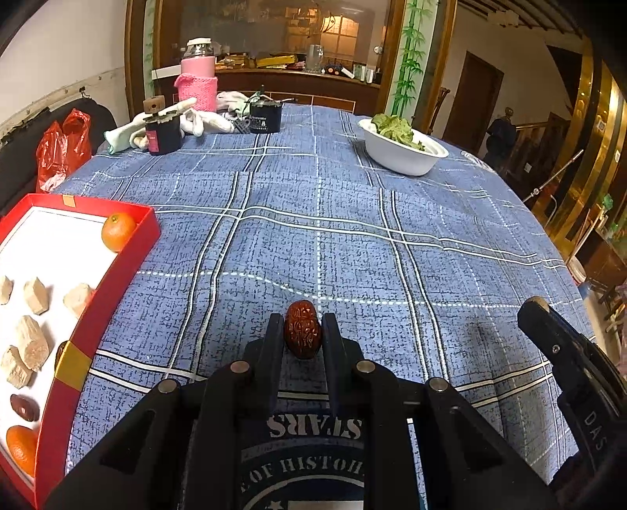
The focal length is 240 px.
Between the point at <435, 169> and the red box near <129, 259>, the one more in the foreground is the red box near <129, 259>.
Seen from the camera, the blue counter near <392, 243> lies at a depth of 206 millimeters.
The estimated depth of the wrinkly red date near <302, 334> from the camera is 110 millimeters.
The point at <115, 235> sits 145 millimeters from the camera.
From where the picture was taken, the point at <310, 407> is about 107 millimeters away.
From the camera's viewpoint, the closer of the point at <398, 240> and the point at <321, 111> is the point at <398, 240>.
